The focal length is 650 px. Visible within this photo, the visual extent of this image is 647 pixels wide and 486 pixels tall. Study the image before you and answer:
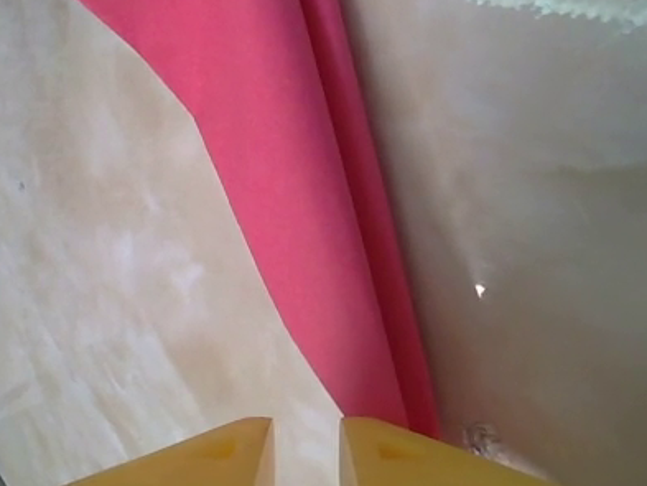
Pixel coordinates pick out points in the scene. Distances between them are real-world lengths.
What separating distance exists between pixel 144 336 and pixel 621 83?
0.135 m

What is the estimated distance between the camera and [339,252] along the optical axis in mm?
98

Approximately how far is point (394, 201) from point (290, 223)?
1.6cm

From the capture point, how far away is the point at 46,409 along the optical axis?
0.243 metres

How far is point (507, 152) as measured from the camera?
8.5cm

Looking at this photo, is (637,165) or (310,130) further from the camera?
(310,130)

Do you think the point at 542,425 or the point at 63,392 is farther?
the point at 63,392

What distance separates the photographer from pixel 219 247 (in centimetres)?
13.8

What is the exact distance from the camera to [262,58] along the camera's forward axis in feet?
0.314

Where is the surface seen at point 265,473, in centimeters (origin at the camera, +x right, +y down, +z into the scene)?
(-0.7, 2.9, 8.2)

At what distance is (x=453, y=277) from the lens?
0.315 ft

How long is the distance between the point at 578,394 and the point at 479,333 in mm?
15

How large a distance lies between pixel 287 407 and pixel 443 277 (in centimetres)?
5.3

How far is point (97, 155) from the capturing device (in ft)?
0.550

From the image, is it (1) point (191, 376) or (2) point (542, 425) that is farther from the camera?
(1) point (191, 376)

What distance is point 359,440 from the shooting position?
3.24 inches

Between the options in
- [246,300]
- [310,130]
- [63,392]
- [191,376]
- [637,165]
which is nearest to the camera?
[637,165]

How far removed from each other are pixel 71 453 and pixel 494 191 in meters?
0.203

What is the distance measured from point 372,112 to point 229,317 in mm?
62

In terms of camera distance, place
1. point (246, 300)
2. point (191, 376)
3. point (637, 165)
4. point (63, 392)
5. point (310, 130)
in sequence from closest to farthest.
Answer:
point (637, 165) → point (310, 130) → point (246, 300) → point (191, 376) → point (63, 392)

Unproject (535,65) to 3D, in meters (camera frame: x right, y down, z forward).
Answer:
(0.026, -0.022, 0.080)

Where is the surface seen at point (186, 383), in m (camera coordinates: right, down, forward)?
(-0.034, 0.035, 0.162)

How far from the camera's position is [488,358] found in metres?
0.095
